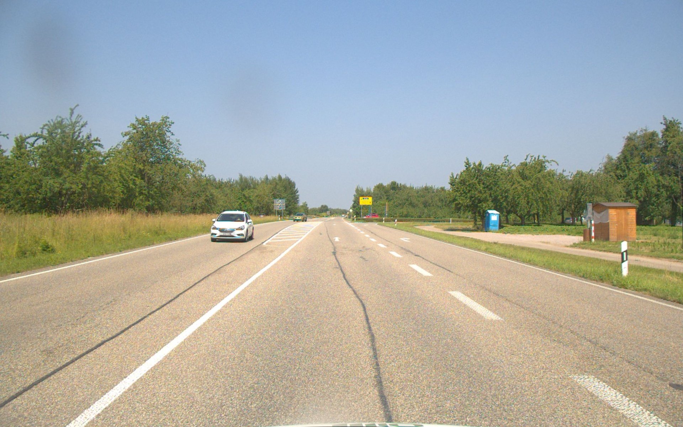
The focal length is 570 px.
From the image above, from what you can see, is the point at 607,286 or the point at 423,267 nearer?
the point at 607,286

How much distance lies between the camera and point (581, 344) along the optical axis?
22.1 feet

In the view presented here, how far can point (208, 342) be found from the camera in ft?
21.7

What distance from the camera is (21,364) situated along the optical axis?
222 inches

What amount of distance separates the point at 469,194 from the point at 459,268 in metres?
49.8

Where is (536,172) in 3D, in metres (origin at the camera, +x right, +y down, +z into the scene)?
(25.13, -4.77, 76.11)

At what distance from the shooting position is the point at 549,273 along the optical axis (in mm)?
14883

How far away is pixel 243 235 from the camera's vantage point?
1155 inches

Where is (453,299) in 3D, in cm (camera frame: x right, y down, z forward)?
(189, 151, 1016)

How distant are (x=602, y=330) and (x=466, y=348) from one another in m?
2.30

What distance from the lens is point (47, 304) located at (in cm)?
933

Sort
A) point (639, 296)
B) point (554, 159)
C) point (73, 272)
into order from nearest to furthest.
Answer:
point (639, 296) < point (73, 272) < point (554, 159)

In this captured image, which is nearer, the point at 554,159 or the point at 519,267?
the point at 519,267

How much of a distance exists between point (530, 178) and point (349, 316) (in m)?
64.1

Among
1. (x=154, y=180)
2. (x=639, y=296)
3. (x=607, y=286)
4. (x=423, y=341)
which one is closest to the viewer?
(x=423, y=341)

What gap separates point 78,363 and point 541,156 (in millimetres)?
66591

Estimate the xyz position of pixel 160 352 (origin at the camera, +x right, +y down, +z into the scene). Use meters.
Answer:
(-2.00, 1.45, 6.15)

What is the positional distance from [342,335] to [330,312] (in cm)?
145

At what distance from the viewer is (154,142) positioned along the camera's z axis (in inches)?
2223

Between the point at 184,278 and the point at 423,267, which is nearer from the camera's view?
the point at 184,278

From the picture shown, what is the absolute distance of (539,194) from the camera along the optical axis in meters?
64.2

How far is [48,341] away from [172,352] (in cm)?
170

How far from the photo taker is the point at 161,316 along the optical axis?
27.1 feet
